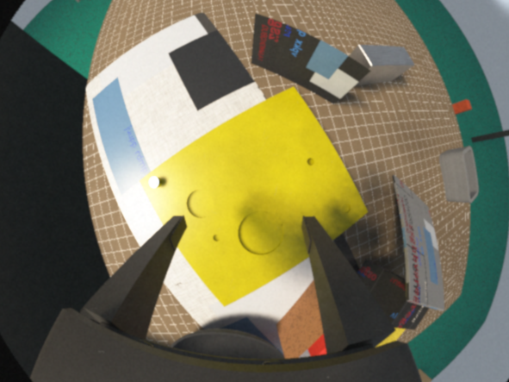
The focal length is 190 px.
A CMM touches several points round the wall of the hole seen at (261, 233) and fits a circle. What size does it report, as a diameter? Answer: 4.7 centimetres
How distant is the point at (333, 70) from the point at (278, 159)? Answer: 10.6 centimetres
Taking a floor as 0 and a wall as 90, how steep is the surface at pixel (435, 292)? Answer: 39°
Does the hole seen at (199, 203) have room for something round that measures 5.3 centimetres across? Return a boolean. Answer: False
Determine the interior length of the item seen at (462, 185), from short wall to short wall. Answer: 7.6 centimetres
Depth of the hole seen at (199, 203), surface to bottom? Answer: 0.4 centimetres
